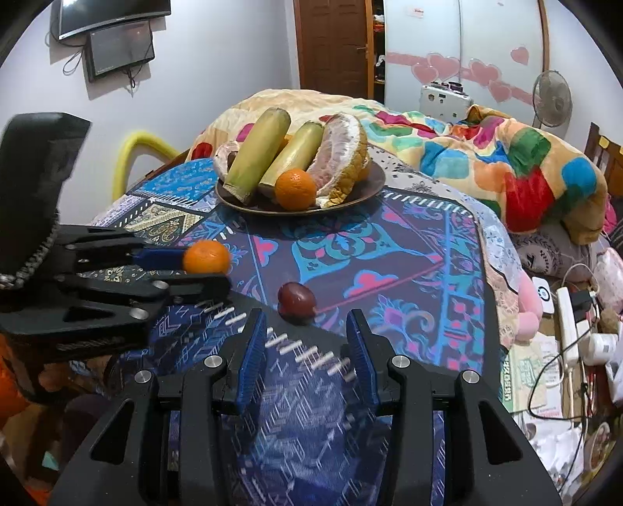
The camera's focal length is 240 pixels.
**how far away is the blue patterned cloth near column 409, row 253 from the camera in this shot
Give it in centimeters.**
18.4

**Which of the brown plate near column 374, row 183 and the spot at column 158, row 110 is the camera farther from?**
spot at column 158, row 110

**The spot at column 469, row 401 or the dark red fruit near column 297, row 299: which one is nearer the camera?**
spot at column 469, row 401

**If you measured straight from the dark red fruit near column 297, row 299 to the brown plate near column 374, row 183 with a ruler, what would you get in centimeters?**
16.2

**The blue patterned cloth near column 409, row 253 from the spot at column 116, row 360, distance in centimeters?**
23.7

**Which is nearer in depth, the spot at column 308, row 291 or the spot at column 107, row 305?**
spot at column 107, row 305

**Camera distance of the spot at column 269, row 299 in centimeters?**
16.0

